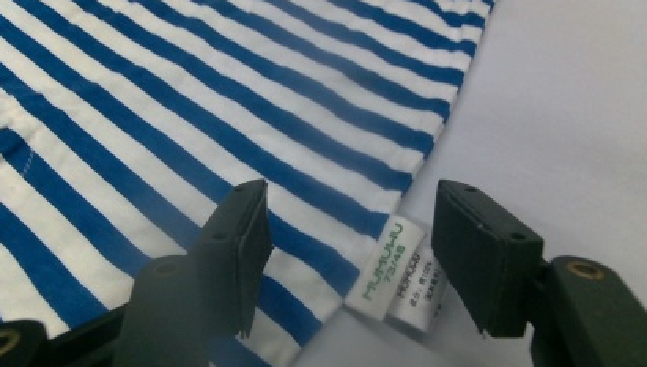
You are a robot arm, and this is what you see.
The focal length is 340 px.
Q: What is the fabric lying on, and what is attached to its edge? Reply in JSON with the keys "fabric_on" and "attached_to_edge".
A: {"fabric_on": "a plain pale surface", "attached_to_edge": "small white tags with printing"}
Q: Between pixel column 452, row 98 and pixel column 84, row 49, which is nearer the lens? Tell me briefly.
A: pixel column 452, row 98
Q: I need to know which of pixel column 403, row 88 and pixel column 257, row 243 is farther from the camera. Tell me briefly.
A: Pixel column 403, row 88 sits farther back.
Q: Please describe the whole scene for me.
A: A piece of blue and white striped fabric covers much of the left and top of the view, resting on a plain pale surface. Two small white printed tags stick out from its edge. The dark fingers of a gripper reach in from the bottom, one on each side of the tags.
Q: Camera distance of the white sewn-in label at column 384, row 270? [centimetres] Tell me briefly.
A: The white sewn-in label at column 384, row 270 sits about 10.5 centimetres away.
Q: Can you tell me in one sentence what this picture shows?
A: A dark two-fingered gripper is held open over the edge of a striped piece of fabric, with small white tags between its fingers.
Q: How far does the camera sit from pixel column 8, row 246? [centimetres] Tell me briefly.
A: Maybe 11.8 centimetres.
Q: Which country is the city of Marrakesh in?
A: Marrakesh is in Morocco.
